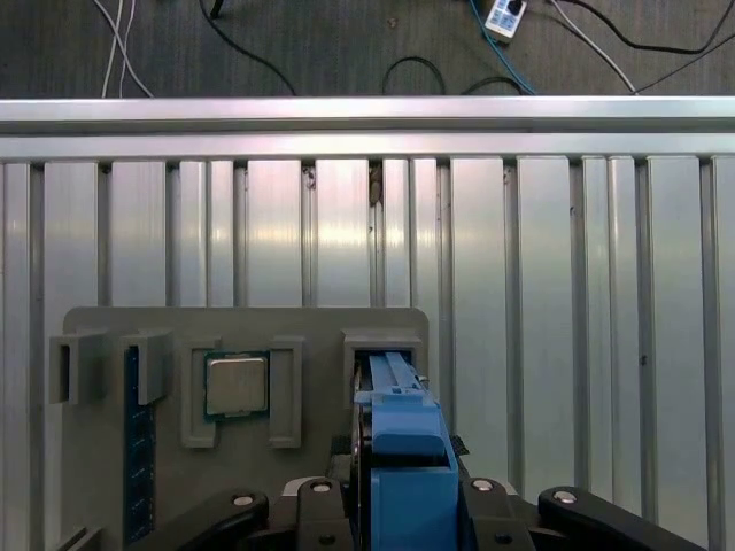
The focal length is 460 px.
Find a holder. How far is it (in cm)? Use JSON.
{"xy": [323, 327], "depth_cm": 25.7}
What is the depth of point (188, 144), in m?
0.269
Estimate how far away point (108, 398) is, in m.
0.253
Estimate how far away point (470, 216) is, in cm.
27.0
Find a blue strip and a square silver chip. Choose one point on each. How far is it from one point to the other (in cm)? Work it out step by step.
Blue strip: pixel (139, 460), depth ≈ 24.0 cm
Square silver chip: pixel (238, 385), depth ≈ 24.8 cm
Difference across the image ≈ 6.4 cm
Depth difference = 24.8 - 24.0 = 0.8 cm
Distance = √(difference across the image² + depth difference²) = √(6.4² + 0.8²) = 6.4 cm
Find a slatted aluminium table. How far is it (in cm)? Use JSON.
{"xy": [540, 288], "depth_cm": 27.0}
